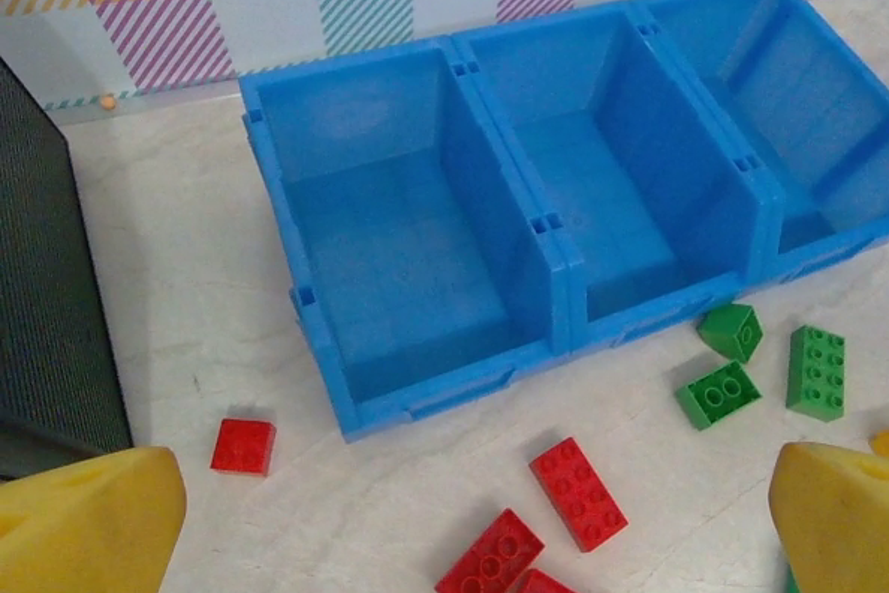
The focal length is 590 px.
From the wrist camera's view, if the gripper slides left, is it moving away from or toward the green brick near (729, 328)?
away from

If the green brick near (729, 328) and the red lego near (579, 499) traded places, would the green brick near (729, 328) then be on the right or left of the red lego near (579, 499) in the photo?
left

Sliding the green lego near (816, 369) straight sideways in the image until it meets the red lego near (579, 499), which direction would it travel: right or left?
left

